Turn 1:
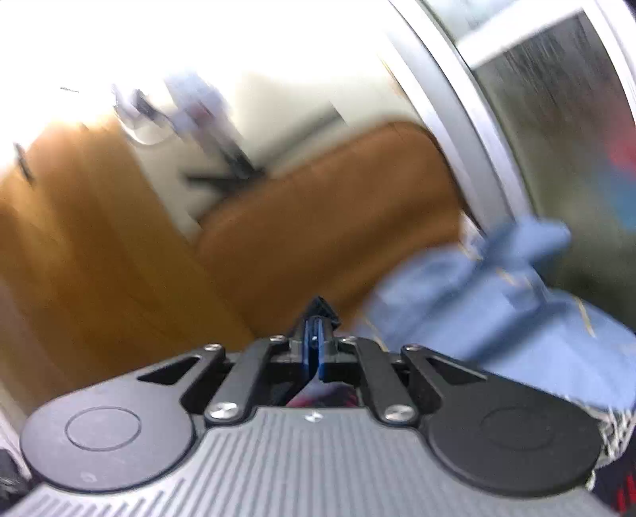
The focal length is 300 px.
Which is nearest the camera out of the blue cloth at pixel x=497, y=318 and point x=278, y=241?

The blue cloth at pixel x=497, y=318 is in front.

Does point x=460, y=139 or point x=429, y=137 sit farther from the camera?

Point x=429, y=137 is the farther one.

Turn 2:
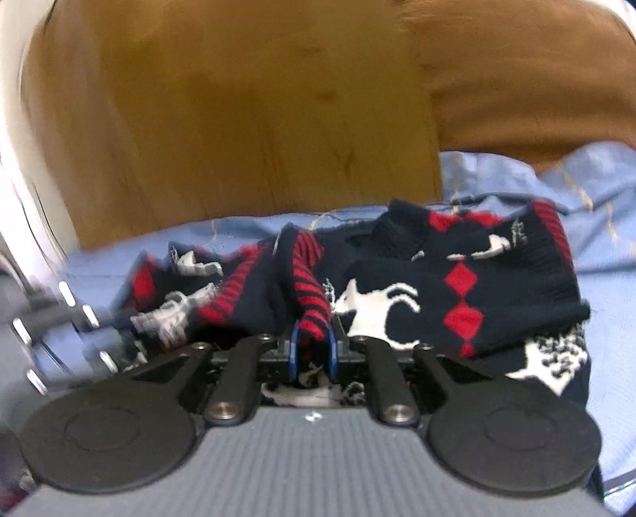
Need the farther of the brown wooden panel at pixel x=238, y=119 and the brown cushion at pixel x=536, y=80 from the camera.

The brown wooden panel is more distant.

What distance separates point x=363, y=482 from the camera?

4.3 cm, roughly.

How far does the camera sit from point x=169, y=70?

The camera is 26.1 cm from point x=169, y=70.

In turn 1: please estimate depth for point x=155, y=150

Roughly 30.8 cm.

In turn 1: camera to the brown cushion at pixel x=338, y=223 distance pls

The brown cushion at pixel x=338, y=223 sits about 33.3 cm away.

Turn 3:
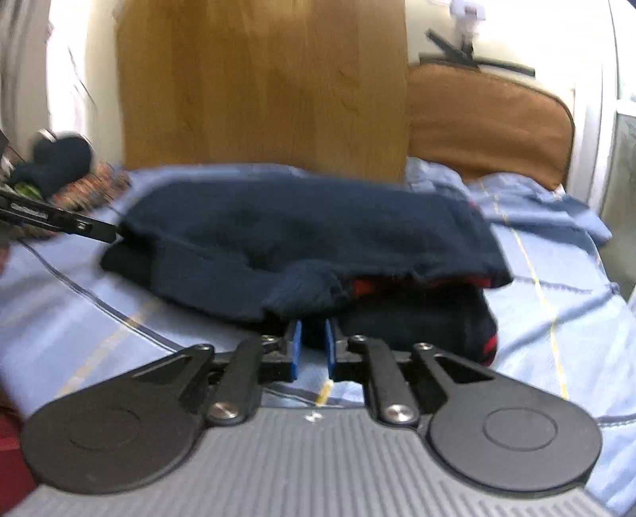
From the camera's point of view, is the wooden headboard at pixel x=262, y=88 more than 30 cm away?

yes

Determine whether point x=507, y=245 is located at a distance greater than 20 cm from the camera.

yes

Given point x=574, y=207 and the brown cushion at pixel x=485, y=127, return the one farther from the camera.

the brown cushion at pixel x=485, y=127

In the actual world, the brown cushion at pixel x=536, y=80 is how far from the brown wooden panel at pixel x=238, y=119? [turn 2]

Straight line: 32.1 cm.

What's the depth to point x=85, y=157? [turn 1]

The camera is 29.7 cm from point x=85, y=157.

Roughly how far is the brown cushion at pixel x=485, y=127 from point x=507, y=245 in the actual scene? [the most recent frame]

Just about 24.6 cm.

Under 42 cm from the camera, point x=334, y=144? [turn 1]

yes

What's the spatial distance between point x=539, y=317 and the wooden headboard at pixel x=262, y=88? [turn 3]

Just about 53.6 cm.

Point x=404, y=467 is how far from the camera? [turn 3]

The depth is 4.5 cm.

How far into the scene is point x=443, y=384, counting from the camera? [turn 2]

7.0 cm.

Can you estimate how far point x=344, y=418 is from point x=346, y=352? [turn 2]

My estimate is 3.6 cm.

